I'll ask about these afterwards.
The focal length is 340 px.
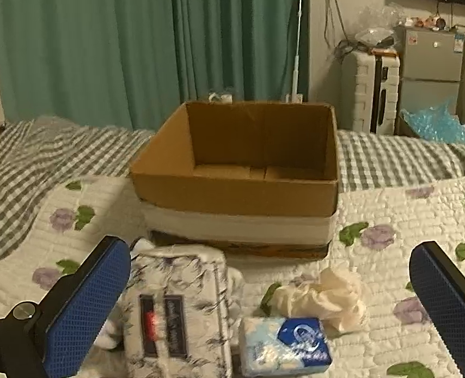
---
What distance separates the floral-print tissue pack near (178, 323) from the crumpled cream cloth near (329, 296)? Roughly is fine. ~139 mm
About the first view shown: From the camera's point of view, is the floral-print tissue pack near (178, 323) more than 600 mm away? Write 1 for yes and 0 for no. 0
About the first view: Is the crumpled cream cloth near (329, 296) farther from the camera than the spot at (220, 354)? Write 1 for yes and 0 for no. 1
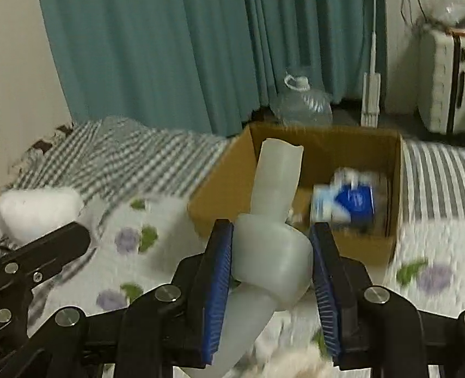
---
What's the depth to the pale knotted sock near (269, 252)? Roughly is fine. ~112 mm
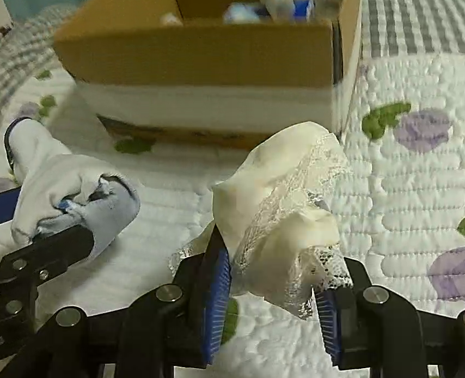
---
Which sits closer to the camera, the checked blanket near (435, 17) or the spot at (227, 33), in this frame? the spot at (227, 33)
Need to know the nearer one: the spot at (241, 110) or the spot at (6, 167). the spot at (241, 110)
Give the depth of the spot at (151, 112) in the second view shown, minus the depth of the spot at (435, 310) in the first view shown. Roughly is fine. 1234 mm
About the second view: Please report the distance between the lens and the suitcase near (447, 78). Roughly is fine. ~1428 mm
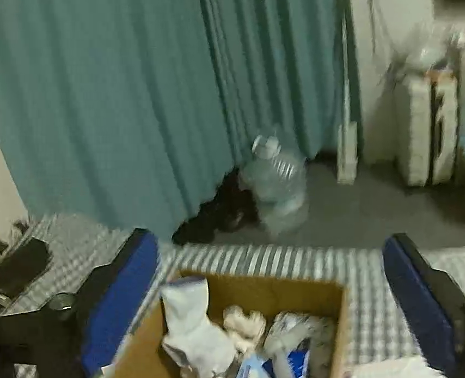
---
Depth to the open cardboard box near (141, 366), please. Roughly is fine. ~354 mm
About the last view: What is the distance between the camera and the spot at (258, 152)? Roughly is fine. ~1603 mm
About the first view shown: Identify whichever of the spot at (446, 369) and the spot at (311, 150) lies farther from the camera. the spot at (311, 150)
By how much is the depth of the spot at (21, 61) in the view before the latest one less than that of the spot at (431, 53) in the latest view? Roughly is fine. 939 mm
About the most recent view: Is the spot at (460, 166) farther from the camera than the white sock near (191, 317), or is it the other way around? the spot at (460, 166)
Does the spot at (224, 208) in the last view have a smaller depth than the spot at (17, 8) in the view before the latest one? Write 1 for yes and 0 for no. 0
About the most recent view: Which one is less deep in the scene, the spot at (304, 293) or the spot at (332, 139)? the spot at (304, 293)
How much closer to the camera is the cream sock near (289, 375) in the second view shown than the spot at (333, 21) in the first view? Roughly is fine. 1620 mm
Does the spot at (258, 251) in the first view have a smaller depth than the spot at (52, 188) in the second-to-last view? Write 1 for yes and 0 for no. 0
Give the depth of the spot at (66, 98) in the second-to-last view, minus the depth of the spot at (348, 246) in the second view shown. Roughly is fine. 49 mm
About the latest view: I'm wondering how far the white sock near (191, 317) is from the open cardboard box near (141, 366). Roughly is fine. ~90 mm
